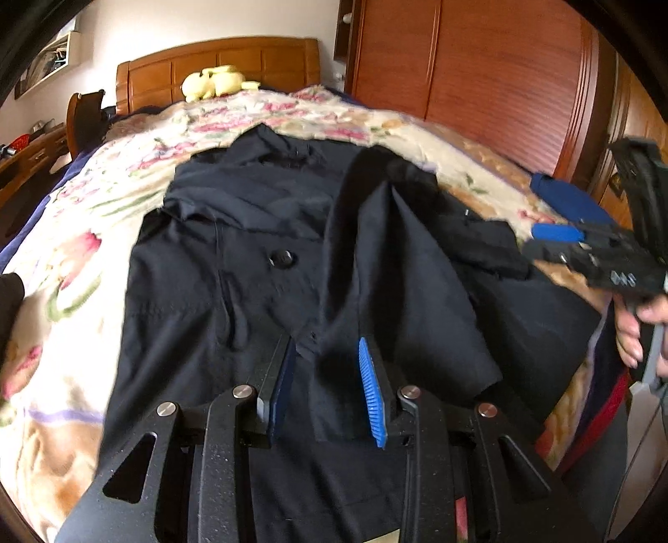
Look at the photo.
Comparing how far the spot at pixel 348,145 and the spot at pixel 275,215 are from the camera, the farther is the spot at pixel 348,145.
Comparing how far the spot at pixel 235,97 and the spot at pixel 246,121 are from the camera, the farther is the spot at pixel 235,97.
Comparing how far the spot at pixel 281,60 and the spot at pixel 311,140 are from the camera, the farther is the spot at pixel 281,60.
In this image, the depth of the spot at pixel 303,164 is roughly 46.6 cm.
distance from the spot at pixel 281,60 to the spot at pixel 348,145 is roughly 156.7 cm
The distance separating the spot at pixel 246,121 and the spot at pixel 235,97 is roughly 58.8 cm.
